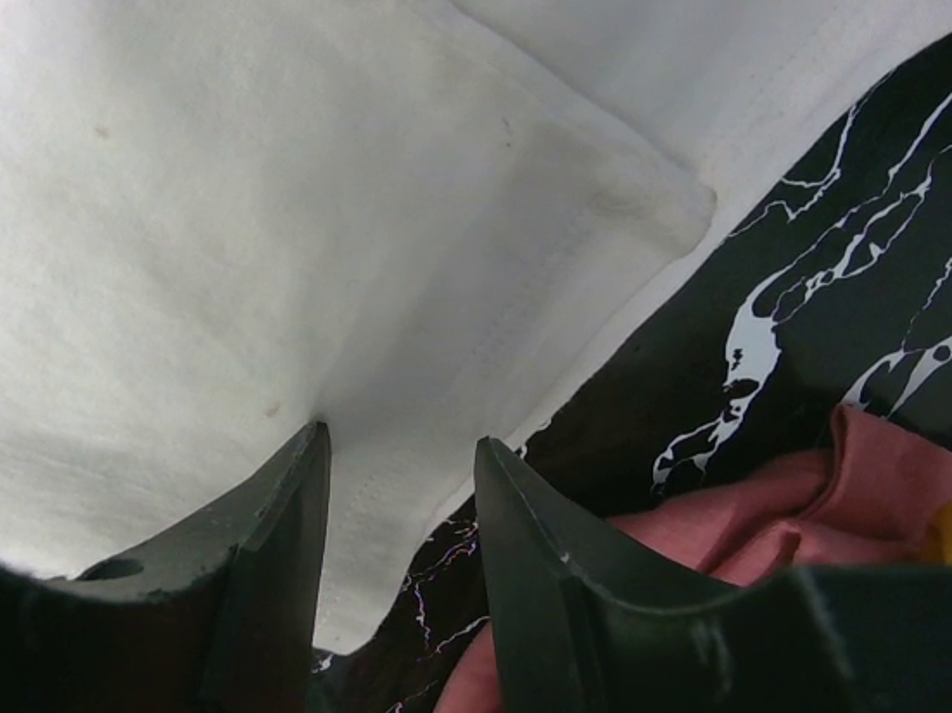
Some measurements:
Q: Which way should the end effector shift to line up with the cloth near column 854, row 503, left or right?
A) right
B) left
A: A
